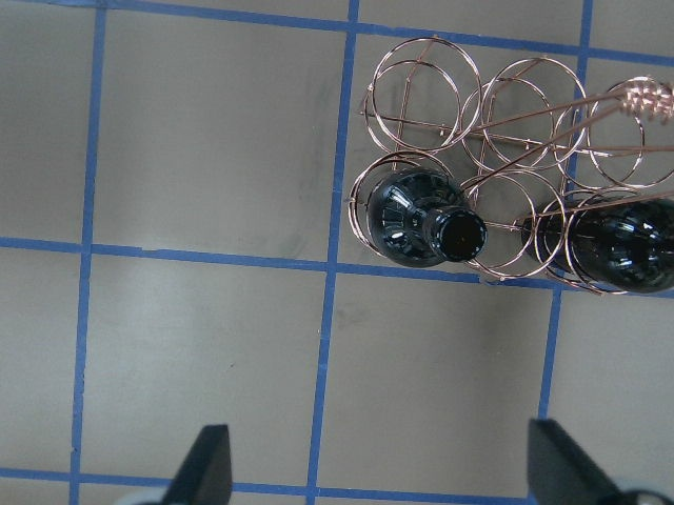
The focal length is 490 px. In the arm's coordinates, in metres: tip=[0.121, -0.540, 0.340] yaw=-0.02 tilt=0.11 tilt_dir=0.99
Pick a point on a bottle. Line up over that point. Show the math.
Bottle: pixel (432, 237)
Where the gripper would land: (336, 306)
Gap right in the image ≈ 0.039 m
Gap up in the image ≈ 0.065 m
Image right, in the arm's axes = (cos(yaw), sin(yaw)) = (cos(-0.02), sin(-0.02)) = (1.000, -0.020)
Image up, in the arm's axes = (-sin(yaw), cos(yaw)) = (0.020, 1.000)
Move = gap right · image right + gap up · image up = 0.039 · (1.000, -0.020) + 0.065 · (0.020, 1.000) = (0.040, 0.064) m
Target = tip + move = (0.121, -0.540) + (0.040, 0.064) = (0.161, -0.476) m
Length of the move = √(0.040² + 0.064²) = 0.075 m
Lined up already (within 0.02 m)? 0.075 ≥ 0.02, so no
